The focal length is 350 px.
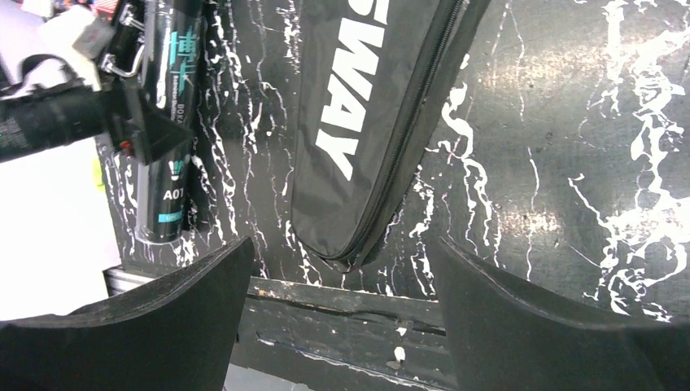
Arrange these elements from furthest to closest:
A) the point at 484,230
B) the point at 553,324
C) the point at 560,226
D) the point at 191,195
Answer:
1. the point at 191,195
2. the point at 484,230
3. the point at 560,226
4. the point at 553,324

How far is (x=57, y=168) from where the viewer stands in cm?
69.5

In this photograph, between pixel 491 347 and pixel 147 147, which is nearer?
pixel 491 347

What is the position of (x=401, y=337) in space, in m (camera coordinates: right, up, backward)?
(0.063, -0.156, -0.395)

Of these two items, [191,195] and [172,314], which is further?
[191,195]

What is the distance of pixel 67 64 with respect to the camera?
1.224ft

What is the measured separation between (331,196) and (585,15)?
0.270 m

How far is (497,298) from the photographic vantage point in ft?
0.284

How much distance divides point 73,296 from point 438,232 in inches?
30.12

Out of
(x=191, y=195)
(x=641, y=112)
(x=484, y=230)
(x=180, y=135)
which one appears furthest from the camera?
(x=191, y=195)

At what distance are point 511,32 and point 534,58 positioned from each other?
0.091 feet

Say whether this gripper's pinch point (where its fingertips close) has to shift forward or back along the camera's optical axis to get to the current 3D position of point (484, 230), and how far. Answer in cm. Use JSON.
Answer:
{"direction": "forward", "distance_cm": 17.2}

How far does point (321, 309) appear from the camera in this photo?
18.14 inches

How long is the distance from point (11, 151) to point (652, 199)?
558 millimetres

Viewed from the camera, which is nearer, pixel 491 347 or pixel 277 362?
pixel 491 347

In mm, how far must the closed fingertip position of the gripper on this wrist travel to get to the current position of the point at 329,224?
247

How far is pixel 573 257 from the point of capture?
28.6cm

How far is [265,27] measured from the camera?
16.24 inches

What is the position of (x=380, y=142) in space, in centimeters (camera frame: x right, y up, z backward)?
(3.5, 5.7, -35.1)

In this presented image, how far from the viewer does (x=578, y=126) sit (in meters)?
0.268

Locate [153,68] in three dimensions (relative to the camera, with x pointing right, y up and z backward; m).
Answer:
(-0.243, 0.166, -0.441)

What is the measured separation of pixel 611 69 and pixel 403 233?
0.714 ft

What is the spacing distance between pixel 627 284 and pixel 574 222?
0.060 metres

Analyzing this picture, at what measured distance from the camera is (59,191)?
696 mm

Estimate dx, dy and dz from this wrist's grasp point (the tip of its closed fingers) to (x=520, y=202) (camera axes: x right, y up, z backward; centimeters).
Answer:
(15.1, 1.7, -15.1)

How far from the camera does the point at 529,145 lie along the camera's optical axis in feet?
0.946

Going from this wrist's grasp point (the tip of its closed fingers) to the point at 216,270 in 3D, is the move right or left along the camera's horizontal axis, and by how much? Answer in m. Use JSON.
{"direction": "left", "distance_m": 0.038}
